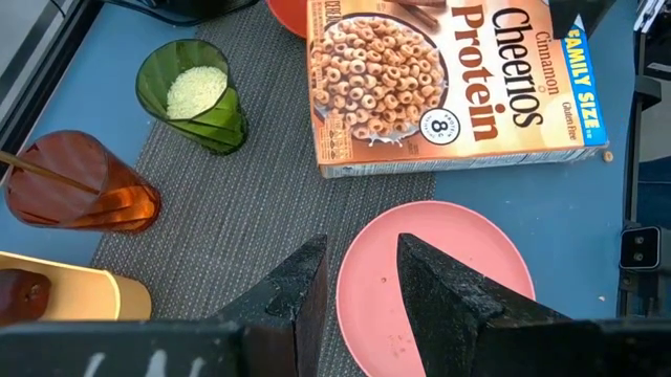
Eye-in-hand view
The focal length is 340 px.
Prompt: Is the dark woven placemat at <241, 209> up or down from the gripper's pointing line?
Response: Down.

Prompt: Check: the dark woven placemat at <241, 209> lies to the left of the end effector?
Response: Yes.

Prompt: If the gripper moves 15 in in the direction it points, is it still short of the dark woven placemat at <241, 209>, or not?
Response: No.

